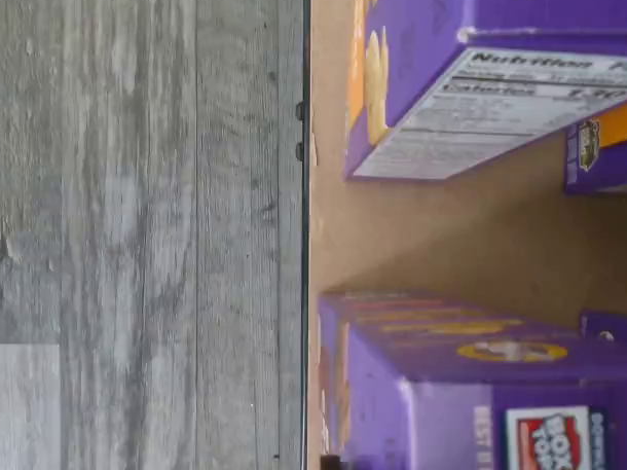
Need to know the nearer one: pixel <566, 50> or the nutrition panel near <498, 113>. Pixel <566, 50> sits closer.
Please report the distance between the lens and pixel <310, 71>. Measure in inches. Estimated at 11.7 in.
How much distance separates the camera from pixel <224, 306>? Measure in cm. Around 35.9 cm.
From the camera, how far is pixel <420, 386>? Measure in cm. 9.5 cm, roughly.
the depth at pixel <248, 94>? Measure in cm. That's 36.2 cm.
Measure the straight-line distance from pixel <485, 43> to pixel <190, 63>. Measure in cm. Just about 28.9 cm.
